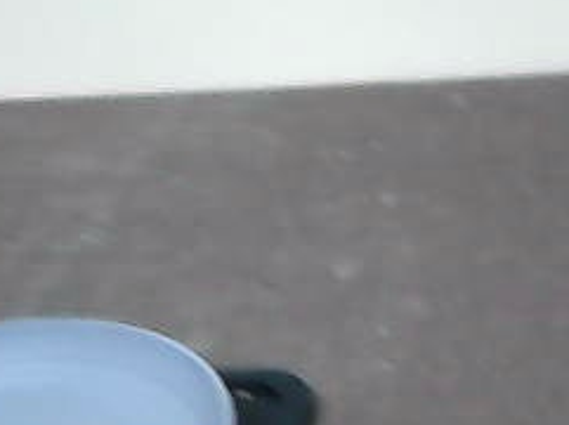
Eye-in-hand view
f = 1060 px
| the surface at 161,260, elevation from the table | 0 mm |
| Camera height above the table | 267 mm |
